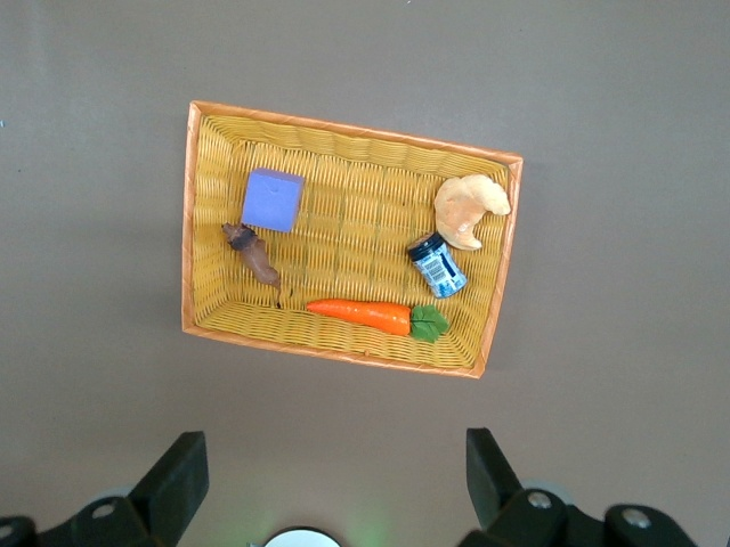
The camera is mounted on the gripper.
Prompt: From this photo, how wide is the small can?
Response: 4.3 cm.

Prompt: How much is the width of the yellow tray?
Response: 39.1 cm.

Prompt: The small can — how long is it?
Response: 8.0 cm.

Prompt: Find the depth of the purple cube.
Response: 51.5 cm.

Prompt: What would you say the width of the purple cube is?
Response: 6.3 cm.

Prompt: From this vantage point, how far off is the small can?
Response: 54.8 cm.

